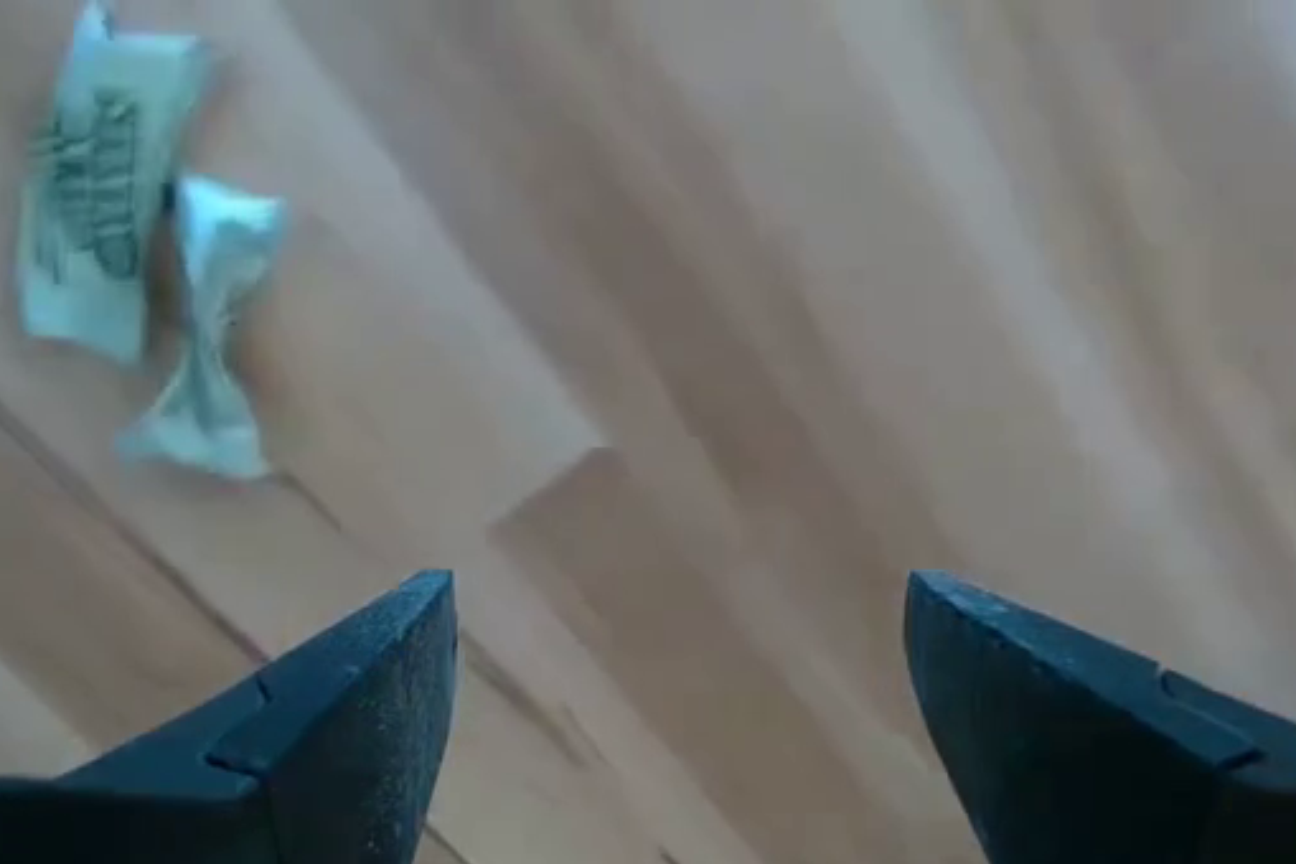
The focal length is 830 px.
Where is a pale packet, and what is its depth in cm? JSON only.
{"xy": [130, 87], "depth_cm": 15.1}
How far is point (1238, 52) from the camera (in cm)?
17.1
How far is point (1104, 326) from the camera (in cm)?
18.1
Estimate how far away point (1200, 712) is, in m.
0.07
